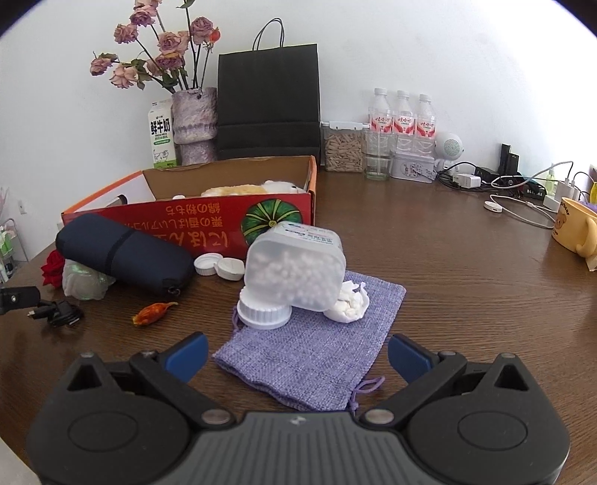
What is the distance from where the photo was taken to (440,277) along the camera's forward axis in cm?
25.5

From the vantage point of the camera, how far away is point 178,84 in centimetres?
58.3

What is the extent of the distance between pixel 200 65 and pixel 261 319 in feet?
2.41

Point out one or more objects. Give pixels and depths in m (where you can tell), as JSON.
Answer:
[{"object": "white wad", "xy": [351, 304], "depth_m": 0.199}, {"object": "purple cloth bag", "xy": [317, 343], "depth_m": 0.181}, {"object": "yellow-and-white plush toy", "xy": [243, 189]}, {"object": "dried orange bud", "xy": [153, 312], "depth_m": 0.200}]

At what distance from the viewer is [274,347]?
176mm

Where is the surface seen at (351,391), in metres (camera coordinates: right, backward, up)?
(0.030, -0.145, -0.069)

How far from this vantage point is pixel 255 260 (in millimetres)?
191

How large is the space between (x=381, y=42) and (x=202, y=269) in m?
0.73

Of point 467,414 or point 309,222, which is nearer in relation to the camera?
point 467,414

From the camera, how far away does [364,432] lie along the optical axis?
0.05 meters

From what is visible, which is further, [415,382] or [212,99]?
[212,99]

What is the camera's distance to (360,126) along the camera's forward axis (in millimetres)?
579

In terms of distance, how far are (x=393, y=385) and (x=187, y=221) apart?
9.23 inches

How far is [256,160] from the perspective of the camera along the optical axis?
17.40 inches

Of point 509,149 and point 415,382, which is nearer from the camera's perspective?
point 415,382

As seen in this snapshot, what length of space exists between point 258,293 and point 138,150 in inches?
34.42

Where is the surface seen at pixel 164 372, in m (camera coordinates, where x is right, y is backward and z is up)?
(-0.040, -0.072, -0.031)

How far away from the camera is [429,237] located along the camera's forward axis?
33.2cm
